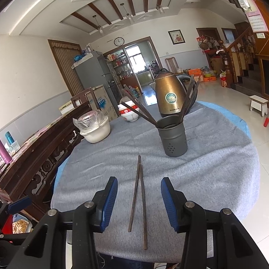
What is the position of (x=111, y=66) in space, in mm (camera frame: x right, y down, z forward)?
(-755, -2174, 3635)

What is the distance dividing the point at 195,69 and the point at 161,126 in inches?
169.01

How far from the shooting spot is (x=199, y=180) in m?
0.257

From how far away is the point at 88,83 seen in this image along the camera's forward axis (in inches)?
112.21

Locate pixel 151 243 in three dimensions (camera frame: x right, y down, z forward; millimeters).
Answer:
(32, 199, 171)

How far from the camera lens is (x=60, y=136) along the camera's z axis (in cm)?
68.8

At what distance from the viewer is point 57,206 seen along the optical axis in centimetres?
33.7

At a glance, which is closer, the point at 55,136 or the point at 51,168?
the point at 51,168

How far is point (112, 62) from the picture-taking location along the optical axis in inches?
163.36

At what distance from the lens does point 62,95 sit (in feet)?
6.997

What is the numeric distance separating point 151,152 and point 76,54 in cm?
389.4

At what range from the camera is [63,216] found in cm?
6.2

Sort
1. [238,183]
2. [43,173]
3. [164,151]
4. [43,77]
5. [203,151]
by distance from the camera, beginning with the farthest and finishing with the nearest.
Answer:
[43,77] → [43,173] → [164,151] → [203,151] → [238,183]

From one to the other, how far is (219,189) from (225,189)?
0.043 ft

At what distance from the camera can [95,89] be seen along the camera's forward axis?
2.211 meters

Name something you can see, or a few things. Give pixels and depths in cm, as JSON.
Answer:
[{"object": "grey tablecloth", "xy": [208, 176], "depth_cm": 25.3}, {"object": "dark utensil holder", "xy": [174, 139], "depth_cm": 33.2}, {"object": "bronze kettle", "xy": [169, 96], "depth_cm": 53.8}]

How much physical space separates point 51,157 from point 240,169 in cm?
80.3

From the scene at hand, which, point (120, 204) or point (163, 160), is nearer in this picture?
point (120, 204)
